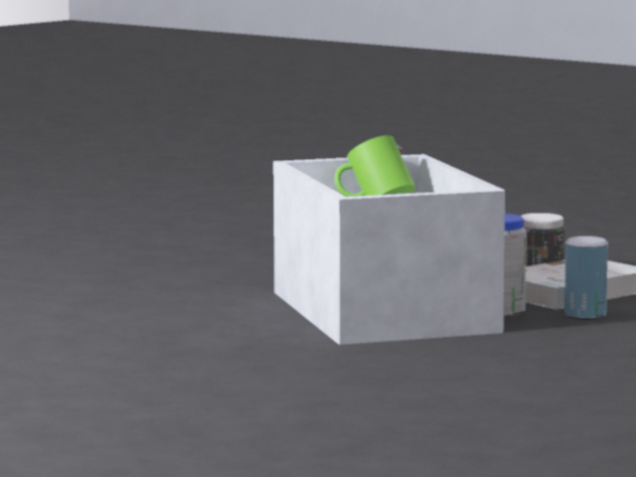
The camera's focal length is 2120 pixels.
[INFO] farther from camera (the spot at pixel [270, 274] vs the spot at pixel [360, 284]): The spot at pixel [270, 274].
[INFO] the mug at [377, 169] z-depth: 342 centimeters.
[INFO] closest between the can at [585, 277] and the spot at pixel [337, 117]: The can at [585, 277].
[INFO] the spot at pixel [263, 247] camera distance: 391 centimeters.
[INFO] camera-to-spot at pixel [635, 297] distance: 348 centimeters.
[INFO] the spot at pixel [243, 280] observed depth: 362 centimeters.
